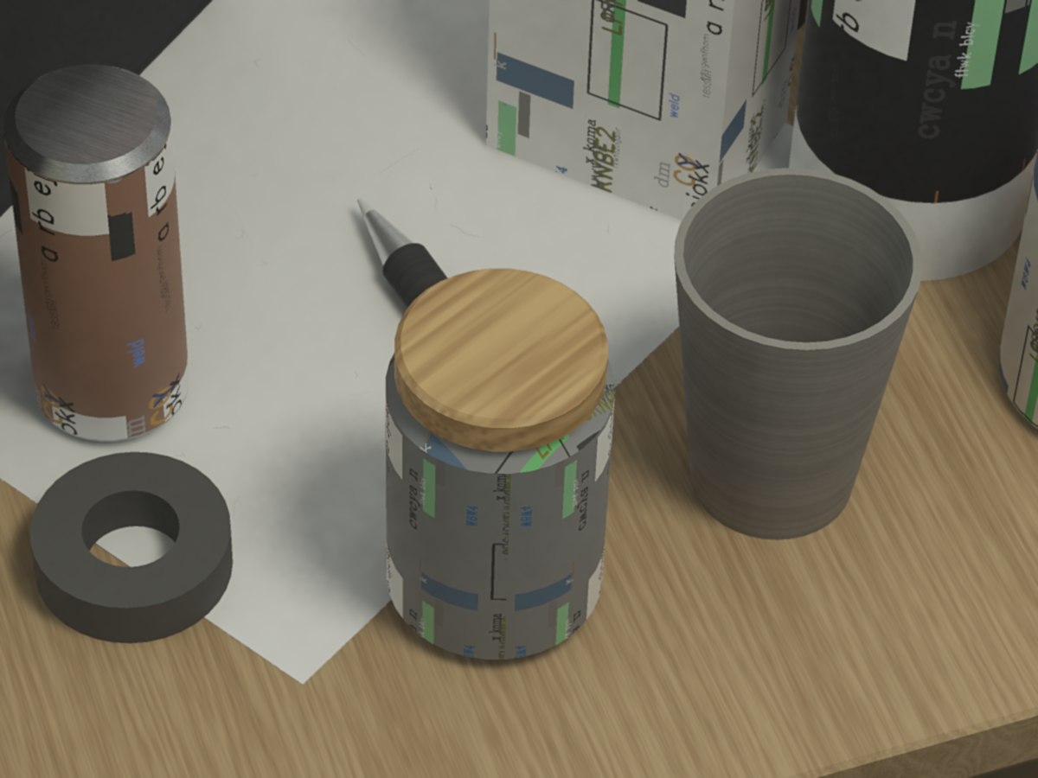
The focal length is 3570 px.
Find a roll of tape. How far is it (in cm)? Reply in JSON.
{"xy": [143, 589], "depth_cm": 115.1}
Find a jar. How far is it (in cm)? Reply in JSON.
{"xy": [497, 462], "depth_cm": 108.0}
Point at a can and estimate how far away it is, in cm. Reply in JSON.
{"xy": [99, 250], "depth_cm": 113.9}
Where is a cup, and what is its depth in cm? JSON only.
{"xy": [778, 395], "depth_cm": 112.6}
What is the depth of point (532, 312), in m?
1.097
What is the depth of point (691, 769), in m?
1.133
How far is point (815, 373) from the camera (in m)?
1.116
